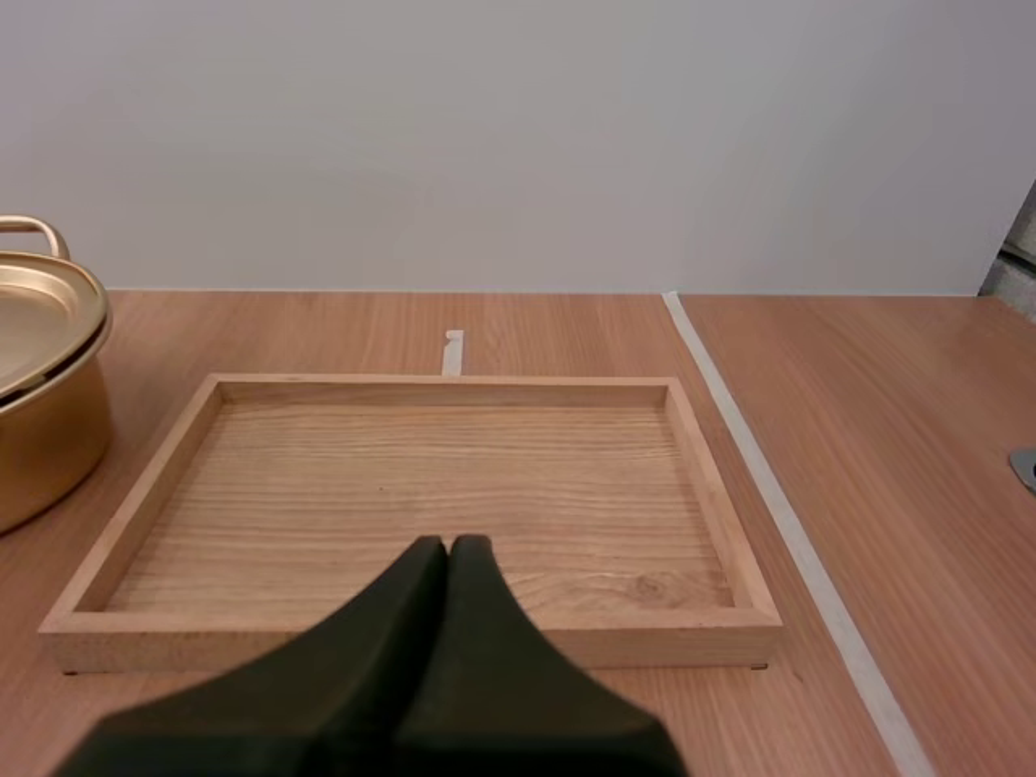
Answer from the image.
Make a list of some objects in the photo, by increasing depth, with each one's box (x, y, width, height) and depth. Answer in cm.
wooden tray: [40, 374, 740, 298]; 29.4 cm
gold metal pot: [0, 215, 112, 316]; 29.4 cm

